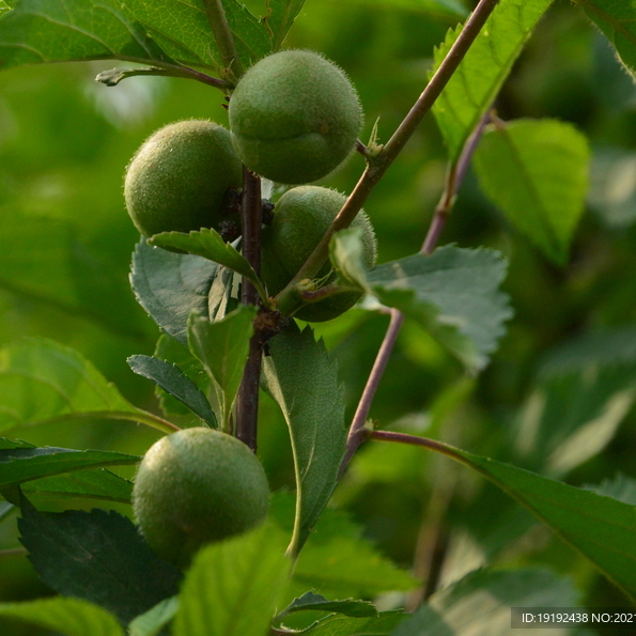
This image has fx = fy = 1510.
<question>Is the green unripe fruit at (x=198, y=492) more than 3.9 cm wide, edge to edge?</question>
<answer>no</answer>
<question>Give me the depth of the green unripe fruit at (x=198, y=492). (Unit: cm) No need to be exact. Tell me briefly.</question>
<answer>27 cm from the camera.</answer>
